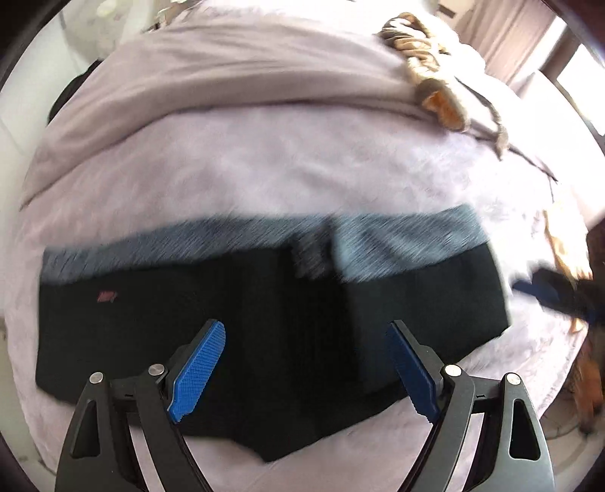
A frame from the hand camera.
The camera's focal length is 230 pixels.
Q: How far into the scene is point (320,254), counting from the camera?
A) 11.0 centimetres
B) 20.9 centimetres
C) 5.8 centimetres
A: B)
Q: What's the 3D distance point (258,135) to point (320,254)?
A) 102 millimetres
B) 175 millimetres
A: B)
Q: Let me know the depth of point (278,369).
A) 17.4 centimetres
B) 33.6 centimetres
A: A)
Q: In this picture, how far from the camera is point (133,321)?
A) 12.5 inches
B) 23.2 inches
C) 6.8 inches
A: C)
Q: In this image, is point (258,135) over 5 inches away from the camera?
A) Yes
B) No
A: A)
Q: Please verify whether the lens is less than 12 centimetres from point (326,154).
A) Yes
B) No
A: B)
